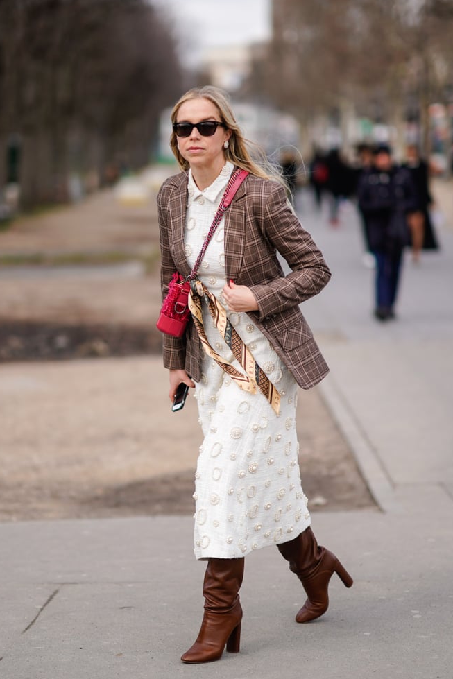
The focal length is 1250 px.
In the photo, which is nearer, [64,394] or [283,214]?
[283,214]

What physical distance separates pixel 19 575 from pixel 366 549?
1515 mm

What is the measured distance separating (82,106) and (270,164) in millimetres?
50358

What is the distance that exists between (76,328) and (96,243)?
41.3ft

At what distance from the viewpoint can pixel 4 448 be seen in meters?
8.10

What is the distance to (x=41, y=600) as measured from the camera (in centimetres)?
491

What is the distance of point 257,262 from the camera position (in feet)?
13.4

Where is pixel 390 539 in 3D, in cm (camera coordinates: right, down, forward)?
(75, 91, 568)

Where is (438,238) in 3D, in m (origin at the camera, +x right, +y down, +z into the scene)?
(3.96, -1.88, 23.41)

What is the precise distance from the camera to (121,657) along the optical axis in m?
4.21

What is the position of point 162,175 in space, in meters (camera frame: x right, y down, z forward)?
(-3.06, -7.89, 60.10)

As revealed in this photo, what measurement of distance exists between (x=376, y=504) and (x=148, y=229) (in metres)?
24.9

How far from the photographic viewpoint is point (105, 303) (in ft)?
51.8

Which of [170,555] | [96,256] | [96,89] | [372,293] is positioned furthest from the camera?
[96,89]

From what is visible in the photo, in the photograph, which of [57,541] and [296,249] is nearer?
[296,249]

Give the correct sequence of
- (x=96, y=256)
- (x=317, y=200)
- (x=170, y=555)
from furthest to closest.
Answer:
(x=317, y=200)
(x=96, y=256)
(x=170, y=555)

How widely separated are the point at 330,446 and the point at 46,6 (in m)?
27.0

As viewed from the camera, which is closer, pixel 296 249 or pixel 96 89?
pixel 296 249

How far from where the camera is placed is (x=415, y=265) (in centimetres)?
1839

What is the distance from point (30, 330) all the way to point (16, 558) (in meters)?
8.08

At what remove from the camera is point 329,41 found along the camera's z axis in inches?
2464

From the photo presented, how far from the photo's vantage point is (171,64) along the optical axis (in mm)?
75251

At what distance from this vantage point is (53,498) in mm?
6873
